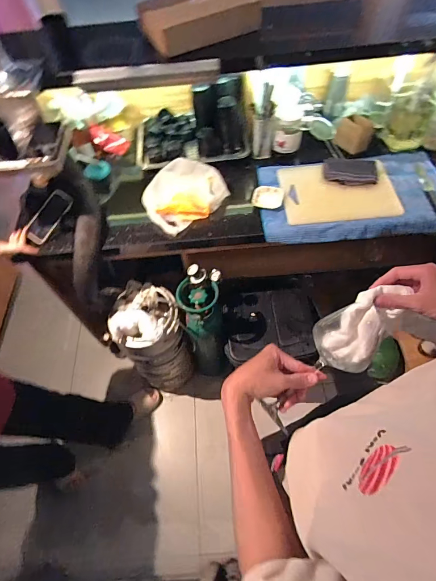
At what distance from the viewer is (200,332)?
1.21 meters

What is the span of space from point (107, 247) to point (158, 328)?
0.998ft

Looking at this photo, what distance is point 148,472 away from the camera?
1.40 meters

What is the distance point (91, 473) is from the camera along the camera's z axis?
52.40 inches

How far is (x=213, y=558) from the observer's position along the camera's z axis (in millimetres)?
1240

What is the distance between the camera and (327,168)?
43.01 inches

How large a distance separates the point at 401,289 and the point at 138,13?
1020 millimetres

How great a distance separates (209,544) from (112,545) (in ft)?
1.16

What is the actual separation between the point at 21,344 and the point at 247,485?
5.032 ft

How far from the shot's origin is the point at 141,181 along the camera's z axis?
1.41 metres

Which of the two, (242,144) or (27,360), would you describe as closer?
(242,144)

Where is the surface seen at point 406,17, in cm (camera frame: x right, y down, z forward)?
(112.8, -163.8, 202.7)

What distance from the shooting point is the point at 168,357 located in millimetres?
1239

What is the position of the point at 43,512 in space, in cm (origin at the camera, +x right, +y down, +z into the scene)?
(-61.7, 78.6, 119.6)

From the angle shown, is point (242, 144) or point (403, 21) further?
point (403, 21)

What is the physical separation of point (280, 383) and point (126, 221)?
1.18 m

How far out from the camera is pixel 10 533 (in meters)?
1.41

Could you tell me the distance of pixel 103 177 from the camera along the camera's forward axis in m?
1.18

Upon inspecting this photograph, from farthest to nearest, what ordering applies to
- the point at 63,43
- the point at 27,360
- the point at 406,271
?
the point at 27,360 > the point at 63,43 > the point at 406,271

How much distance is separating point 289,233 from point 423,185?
18.58 inches

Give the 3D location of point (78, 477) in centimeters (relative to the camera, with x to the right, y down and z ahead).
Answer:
(-53.6, 71.9, 130.0)

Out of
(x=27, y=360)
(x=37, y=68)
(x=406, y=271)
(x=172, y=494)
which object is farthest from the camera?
(x=27, y=360)

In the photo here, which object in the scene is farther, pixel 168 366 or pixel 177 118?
pixel 168 366
